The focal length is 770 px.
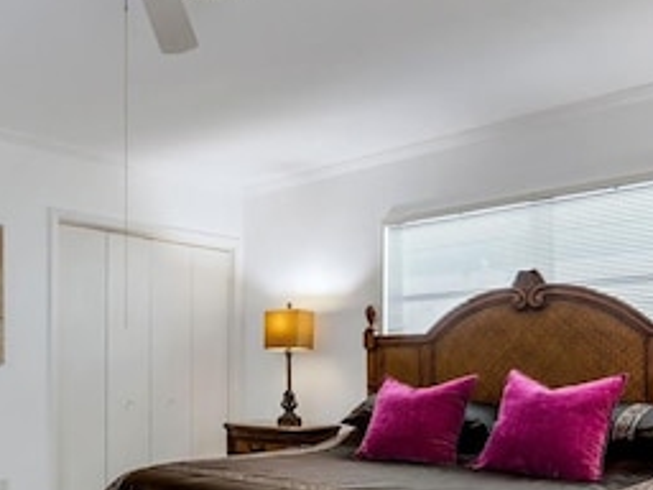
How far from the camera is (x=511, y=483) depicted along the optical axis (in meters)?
3.01

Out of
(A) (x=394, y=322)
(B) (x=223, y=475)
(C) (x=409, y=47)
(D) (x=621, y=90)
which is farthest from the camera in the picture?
(A) (x=394, y=322)

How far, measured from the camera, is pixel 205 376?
5443 mm

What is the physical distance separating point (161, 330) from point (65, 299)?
0.79 metres

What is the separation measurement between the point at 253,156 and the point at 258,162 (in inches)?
4.9

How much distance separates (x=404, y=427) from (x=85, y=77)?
2.21m

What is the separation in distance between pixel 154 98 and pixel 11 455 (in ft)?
7.01

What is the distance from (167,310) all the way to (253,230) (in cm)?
92

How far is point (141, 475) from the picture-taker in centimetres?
309

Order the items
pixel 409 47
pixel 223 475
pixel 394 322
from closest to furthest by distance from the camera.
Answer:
pixel 223 475, pixel 409 47, pixel 394 322

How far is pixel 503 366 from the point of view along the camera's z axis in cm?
424

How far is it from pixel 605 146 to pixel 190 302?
273 centimetres

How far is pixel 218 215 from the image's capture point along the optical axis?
5.64m

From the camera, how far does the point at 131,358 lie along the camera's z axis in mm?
4969

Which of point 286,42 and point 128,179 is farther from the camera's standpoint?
point 128,179

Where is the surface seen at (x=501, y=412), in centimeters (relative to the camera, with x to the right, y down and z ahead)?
(76, 75, 351)

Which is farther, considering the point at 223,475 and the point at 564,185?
the point at 564,185

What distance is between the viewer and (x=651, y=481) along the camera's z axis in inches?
120

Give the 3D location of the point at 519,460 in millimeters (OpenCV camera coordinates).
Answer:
(776, 894, 3242)

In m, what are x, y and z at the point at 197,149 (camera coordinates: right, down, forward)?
(-0.81, -0.58, 4.83)

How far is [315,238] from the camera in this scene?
17.6ft

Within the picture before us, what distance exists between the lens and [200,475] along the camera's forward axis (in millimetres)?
2962

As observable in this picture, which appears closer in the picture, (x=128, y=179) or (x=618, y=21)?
(x=618, y=21)
